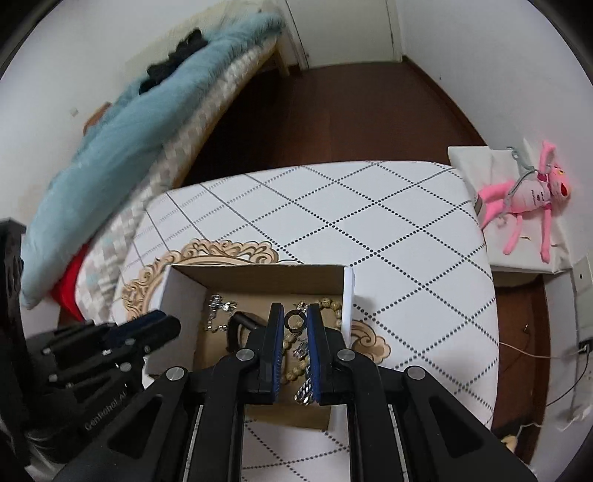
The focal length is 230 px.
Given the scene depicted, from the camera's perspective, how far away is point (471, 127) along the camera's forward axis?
746 mm

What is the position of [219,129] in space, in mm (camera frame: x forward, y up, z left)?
(1369, 852, 529)

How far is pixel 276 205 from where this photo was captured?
0.303 metres

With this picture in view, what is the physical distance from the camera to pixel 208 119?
0.621 meters

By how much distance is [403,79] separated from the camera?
1180 millimetres

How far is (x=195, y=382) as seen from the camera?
0.065 metres

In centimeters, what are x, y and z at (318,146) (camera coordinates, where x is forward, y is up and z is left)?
(101.1, 50.4, -11.2)

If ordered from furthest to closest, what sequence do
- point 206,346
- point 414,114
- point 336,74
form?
1. point 336,74
2. point 414,114
3. point 206,346

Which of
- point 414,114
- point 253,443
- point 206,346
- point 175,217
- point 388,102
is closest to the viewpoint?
point 253,443

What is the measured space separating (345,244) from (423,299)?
0.340ft

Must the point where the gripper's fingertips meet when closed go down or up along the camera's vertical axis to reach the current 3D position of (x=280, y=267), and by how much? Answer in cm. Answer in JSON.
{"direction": "up", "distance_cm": 2.4}

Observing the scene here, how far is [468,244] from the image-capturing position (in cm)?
20.5

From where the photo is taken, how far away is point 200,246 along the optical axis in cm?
31.0

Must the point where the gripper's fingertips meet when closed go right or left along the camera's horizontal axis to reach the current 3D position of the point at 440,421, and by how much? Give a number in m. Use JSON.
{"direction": "right", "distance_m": 0.043}

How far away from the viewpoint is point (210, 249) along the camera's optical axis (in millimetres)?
300

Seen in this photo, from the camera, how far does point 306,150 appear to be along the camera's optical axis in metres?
1.016

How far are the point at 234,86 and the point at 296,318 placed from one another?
3.209 feet

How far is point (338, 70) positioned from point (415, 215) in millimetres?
1897

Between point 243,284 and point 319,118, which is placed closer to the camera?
point 243,284

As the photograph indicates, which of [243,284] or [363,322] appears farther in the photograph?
[243,284]

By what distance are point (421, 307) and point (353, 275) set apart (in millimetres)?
98

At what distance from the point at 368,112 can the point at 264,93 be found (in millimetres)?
916

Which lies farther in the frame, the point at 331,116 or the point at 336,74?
the point at 336,74

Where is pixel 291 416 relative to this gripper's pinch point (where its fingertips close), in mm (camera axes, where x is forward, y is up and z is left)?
(16, -92, 4)

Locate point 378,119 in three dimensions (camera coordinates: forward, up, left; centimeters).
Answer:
(101.0, 70.2, -44.1)

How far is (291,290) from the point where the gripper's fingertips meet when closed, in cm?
9.7

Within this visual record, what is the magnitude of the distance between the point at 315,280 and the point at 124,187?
49.2cm
